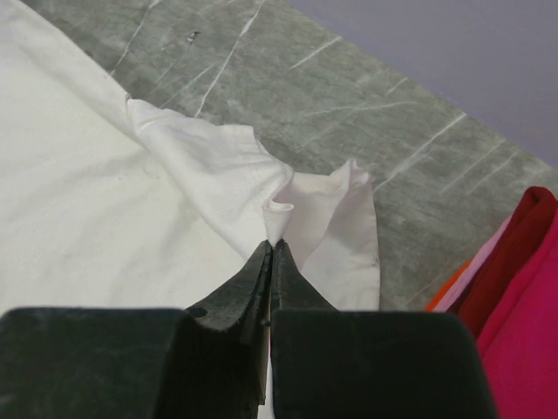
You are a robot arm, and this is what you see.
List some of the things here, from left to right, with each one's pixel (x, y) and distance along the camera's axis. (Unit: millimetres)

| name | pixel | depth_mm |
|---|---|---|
| orange cloth | [436, 299] | 298 |
| pink cloth | [456, 290] | 282 |
| pink cloth | [518, 344] | 204 |
| dark red cloth | [533, 217] | 243 |

